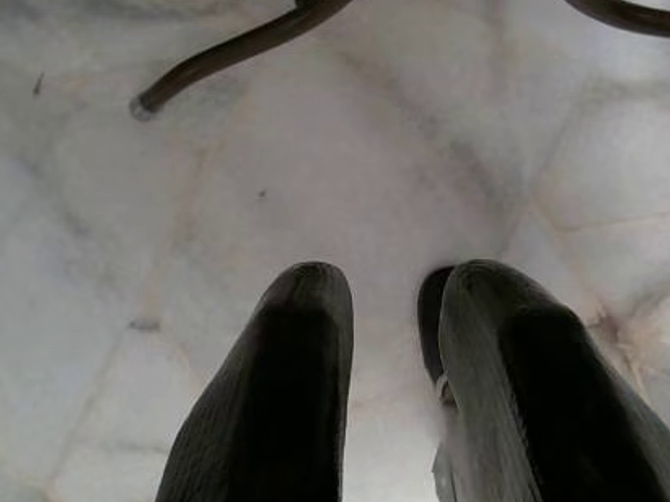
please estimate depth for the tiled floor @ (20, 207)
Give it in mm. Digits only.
729
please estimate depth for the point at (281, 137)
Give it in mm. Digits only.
696
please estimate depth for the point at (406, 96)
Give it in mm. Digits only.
684
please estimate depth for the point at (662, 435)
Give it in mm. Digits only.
70
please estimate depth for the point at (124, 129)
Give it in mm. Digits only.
717
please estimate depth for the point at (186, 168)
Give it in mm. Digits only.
706
